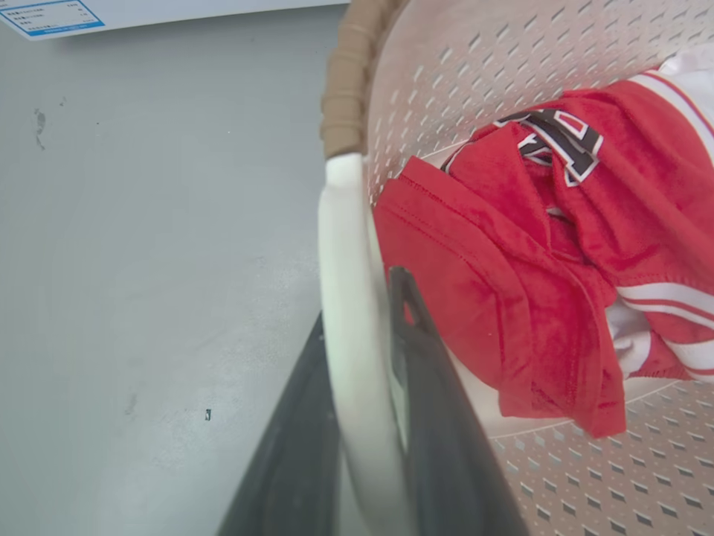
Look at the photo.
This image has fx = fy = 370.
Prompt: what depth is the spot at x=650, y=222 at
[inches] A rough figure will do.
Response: 7 inches

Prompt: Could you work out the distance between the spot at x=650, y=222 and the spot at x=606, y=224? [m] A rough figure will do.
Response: 0.02 metres

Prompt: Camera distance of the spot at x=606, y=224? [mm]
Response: 196 millimetres

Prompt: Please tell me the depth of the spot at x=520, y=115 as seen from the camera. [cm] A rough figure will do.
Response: 21 centimetres

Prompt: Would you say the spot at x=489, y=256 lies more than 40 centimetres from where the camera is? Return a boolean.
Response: false

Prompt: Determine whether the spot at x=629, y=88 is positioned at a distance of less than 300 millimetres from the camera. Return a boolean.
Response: true

